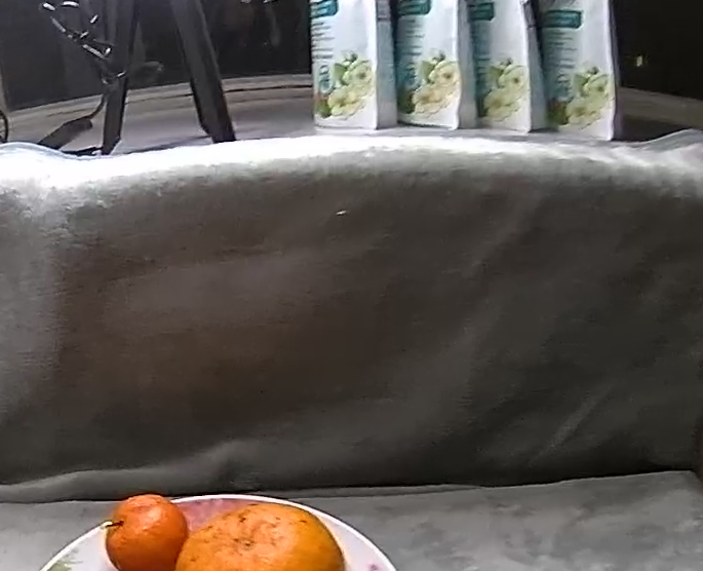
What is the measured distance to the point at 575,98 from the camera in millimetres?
486

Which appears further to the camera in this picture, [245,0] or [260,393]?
[245,0]

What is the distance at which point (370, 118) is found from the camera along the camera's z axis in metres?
0.473

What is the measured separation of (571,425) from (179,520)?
23.7cm

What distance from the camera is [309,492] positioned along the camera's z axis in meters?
0.369

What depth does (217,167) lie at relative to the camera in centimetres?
31.2

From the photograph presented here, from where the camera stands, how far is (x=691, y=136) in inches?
14.91

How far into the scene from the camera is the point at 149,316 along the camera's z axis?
12.64 inches

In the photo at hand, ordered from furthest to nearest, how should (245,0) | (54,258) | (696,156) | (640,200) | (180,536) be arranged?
(245,0), (696,156), (640,200), (54,258), (180,536)

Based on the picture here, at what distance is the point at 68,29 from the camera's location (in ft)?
1.156

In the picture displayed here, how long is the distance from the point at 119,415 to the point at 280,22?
0.930 meters

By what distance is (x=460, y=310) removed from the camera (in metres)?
0.338

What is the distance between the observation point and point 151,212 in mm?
308

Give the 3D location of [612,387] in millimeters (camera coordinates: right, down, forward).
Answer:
(160, 53, 358)

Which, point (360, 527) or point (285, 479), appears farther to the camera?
point (285, 479)

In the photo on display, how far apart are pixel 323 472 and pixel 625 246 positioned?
0.222 metres

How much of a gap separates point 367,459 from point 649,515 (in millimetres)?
181

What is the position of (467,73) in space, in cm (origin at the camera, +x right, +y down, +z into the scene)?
(9.7, -16.6, 47.4)

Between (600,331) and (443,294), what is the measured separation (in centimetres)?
9.8

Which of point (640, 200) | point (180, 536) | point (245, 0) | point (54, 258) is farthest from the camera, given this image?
point (245, 0)

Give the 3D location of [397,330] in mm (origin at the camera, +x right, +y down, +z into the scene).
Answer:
(25, 23, 341)

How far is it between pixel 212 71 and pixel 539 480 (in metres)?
0.323

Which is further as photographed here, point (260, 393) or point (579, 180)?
point (260, 393)
